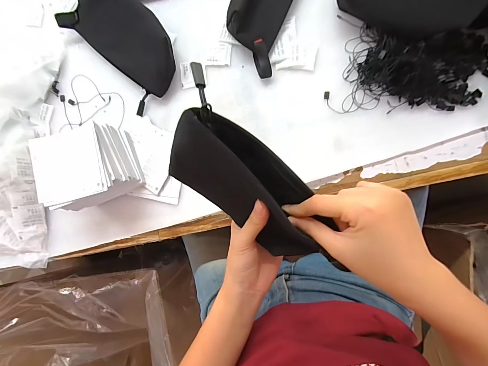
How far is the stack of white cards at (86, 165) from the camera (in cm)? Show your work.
Edges: (34, 181), (136, 151)
Physical span ~ 15.9 cm
Span in the image = sqrt((136 - 34)**2 + (181 - 151)**2) = 106 px
Focal length ~ 270 px
Depth = focal length * physical span / span in the image = 270 * 15.9 / 106 = 40.5 cm
